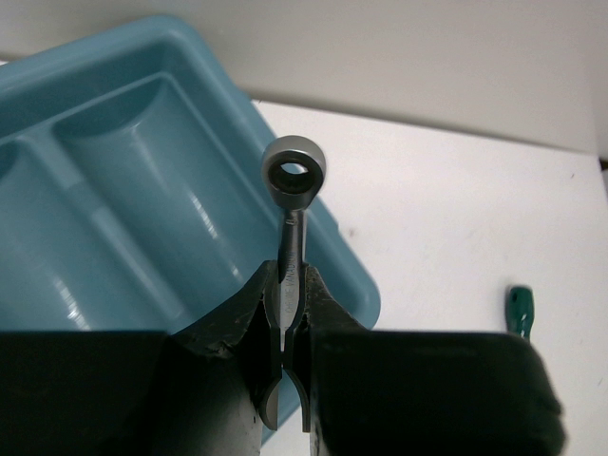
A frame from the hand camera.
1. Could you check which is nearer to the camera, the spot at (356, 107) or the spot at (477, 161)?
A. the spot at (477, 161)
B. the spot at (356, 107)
B
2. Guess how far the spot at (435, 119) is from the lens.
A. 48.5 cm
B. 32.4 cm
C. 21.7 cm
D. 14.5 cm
A
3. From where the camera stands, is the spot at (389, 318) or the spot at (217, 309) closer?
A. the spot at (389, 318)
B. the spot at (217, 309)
B
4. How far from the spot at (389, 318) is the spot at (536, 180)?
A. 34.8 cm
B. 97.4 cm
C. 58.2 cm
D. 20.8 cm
A
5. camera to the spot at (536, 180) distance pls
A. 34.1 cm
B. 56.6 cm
B
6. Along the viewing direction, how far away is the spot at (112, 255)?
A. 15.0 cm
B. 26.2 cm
B
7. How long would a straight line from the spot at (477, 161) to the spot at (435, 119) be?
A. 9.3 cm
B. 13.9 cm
A
